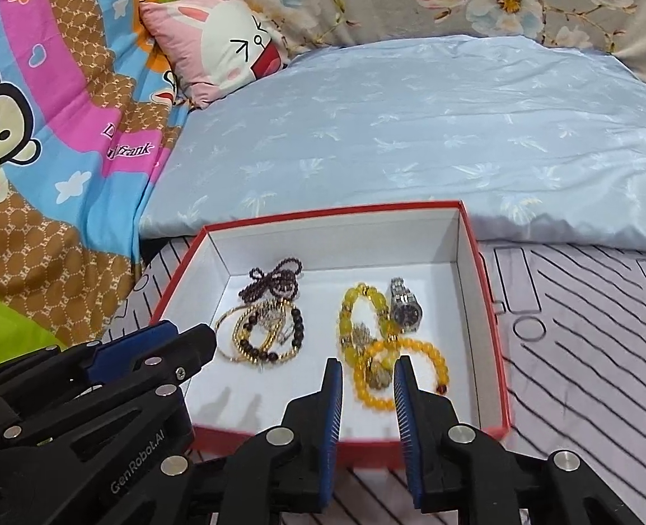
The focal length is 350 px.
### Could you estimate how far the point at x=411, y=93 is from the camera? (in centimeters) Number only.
54.5

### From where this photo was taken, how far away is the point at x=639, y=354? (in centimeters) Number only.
17.4

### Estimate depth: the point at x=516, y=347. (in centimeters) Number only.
21.7

